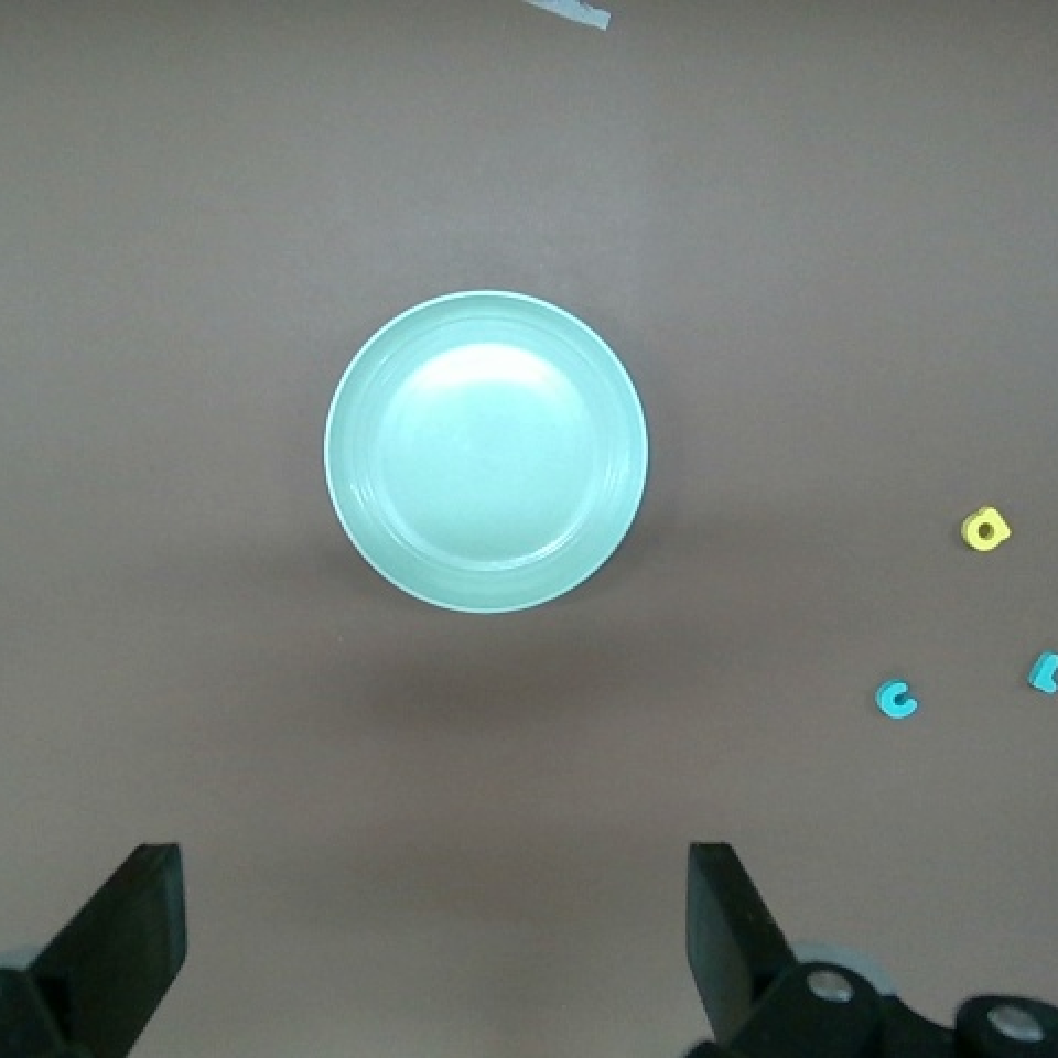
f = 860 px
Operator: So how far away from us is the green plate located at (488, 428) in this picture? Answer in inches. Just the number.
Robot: 21.2
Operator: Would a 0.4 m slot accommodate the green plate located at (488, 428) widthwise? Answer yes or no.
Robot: Yes.
